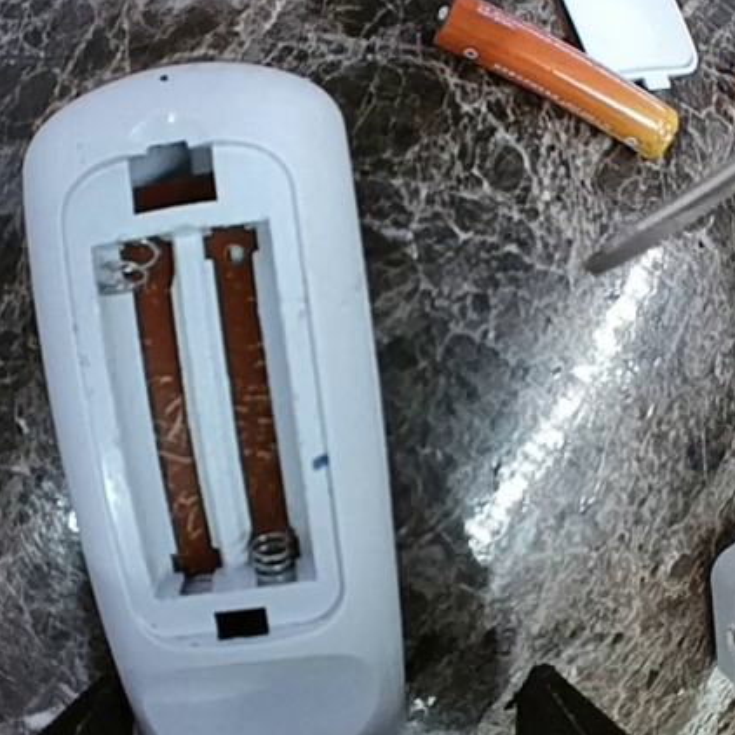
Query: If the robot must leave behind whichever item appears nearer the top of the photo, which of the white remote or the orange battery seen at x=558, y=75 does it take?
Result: the white remote
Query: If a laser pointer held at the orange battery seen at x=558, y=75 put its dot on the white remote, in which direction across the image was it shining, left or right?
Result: left
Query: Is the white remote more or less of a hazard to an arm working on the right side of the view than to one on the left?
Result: less
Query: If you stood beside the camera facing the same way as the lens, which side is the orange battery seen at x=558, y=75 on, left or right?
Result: right
